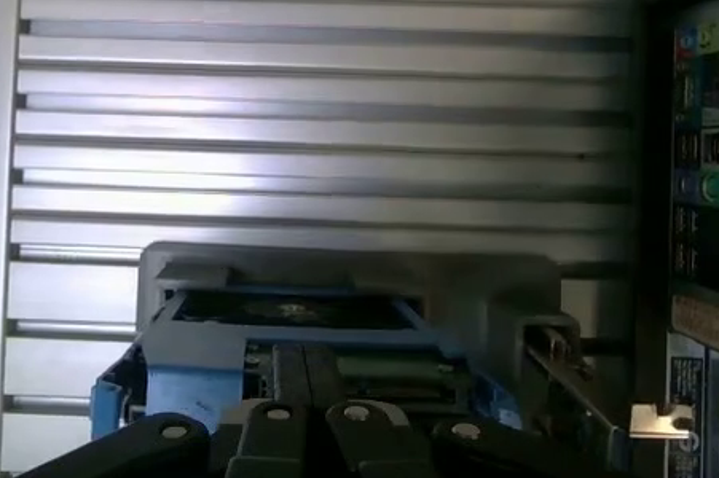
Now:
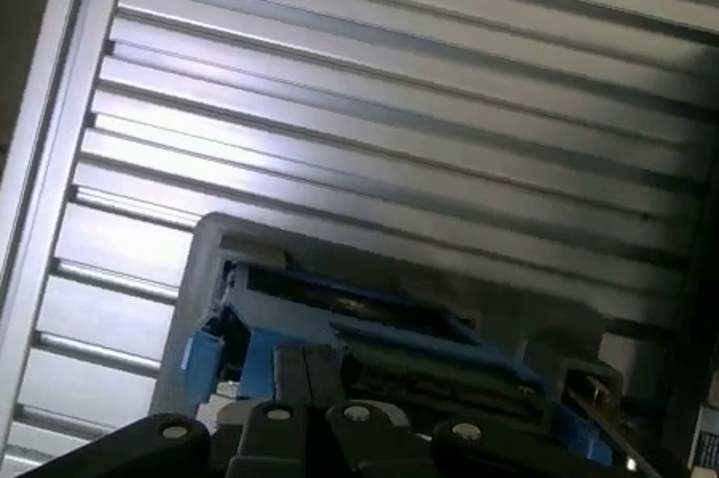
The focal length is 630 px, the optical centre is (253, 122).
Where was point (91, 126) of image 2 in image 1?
[19, 182]
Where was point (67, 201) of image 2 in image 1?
[10, 260]
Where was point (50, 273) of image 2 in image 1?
[8, 335]
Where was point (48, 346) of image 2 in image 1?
[22, 408]
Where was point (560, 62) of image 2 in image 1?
[467, 23]
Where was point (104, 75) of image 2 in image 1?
[21, 129]
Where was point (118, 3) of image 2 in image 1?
[20, 56]
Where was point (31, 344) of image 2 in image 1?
[3, 410]
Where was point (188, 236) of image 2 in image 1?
[135, 270]
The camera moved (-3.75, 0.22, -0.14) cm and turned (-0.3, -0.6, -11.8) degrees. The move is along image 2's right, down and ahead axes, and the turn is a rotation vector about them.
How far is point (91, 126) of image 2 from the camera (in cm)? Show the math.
In image 1: (19, 182)
Lens distortion: small
Corrected for the turn = (19, 182) rotated by (0.3, 0.6, 11.8) degrees = (20, 130)
Parallax in x = 20 - 91 = -71 px
Pixels from centre = 20 - 253 = -233 px
Depth = (focal length * move right - pixels from centre * move ahead) / parallax = (630 * (-3.75) - (-233) * (-0.14)) / (-71) = (-2362.5 - 32.62) / (-71) = -2395.12 / (-71) = 33.7 cm
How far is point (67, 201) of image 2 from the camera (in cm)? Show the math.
In image 1: (10, 260)
Lens distortion: small
Corrected for the turn = (10, 260) rotated by (0.3, 0.6, 11.8) degrees = (-5, 204)
Parallax in x = -5 - 67 = -72 px
Pixels from centre = -5 - 253 = -258 px
Depth = (focal length * move right - pixels from centre * move ahead) / parallax = (630 * (-3.75) - (-258) * (-0.14)) / (-72) = (-2362.5 - 36.12) / (-72) = -2398.62 / (-72) = 33.3 cm
